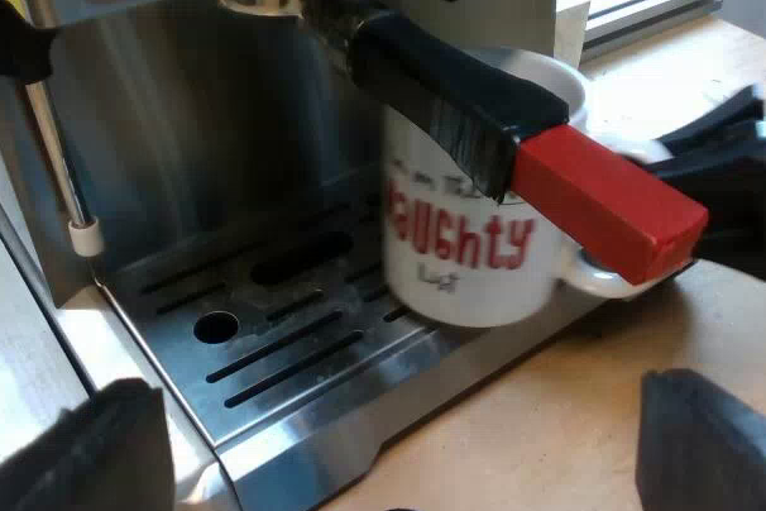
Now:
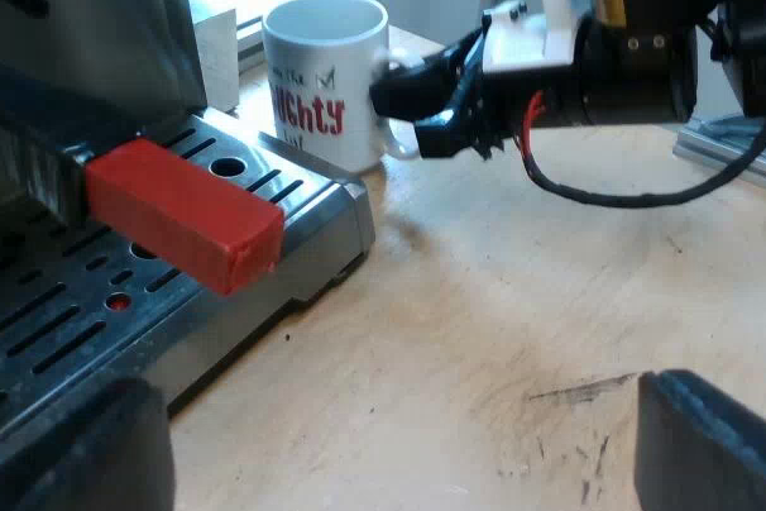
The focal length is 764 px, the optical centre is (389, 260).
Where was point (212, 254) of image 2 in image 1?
[636, 243]
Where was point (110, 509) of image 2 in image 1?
on the gripper
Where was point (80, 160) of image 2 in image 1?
[516, 139]
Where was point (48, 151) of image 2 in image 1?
[490, 128]
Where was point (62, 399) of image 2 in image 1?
[407, 347]
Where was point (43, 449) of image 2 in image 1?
on the gripper
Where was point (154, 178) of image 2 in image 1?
[581, 164]
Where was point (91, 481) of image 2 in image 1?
on the gripper
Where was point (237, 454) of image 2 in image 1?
[541, 436]
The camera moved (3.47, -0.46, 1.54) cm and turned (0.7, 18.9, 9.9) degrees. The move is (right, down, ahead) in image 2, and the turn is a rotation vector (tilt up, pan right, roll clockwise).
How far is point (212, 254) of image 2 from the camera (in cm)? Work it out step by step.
In image 1: (636, 243)
Lens distortion: small
Corrected for the turn = (636, 243) rotated by (-0.7, -18.9, -9.9) degrees = (372, 234)
Shift in x = 372 - 212 = 160 px
Pixels from centre = 372 - 389 = -17 px
Depth = (focal length · move right - pixels from centre · move ahead) / shift = (764 · 3.47 - (-17) · 1.54) / 160 = (2651.08 - (-26.18)) / 160 = 2677.26 / 160 = 16.7 cm
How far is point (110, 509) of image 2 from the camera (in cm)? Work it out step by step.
In image 1: it moves with the camera, so can't triangulate
Depth ≈ 9.8 cm
